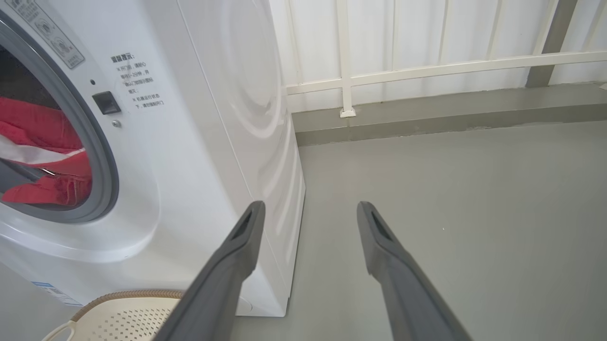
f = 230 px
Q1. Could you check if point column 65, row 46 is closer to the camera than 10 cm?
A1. Nope.

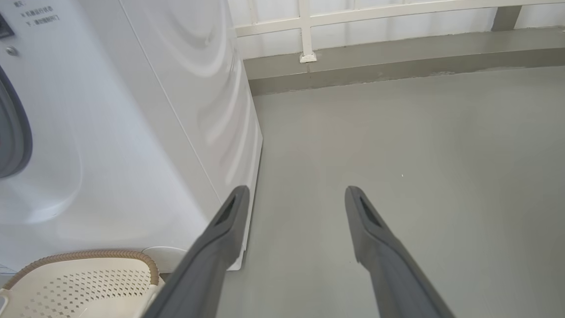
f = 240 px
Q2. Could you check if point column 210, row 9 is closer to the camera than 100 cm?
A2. Yep.

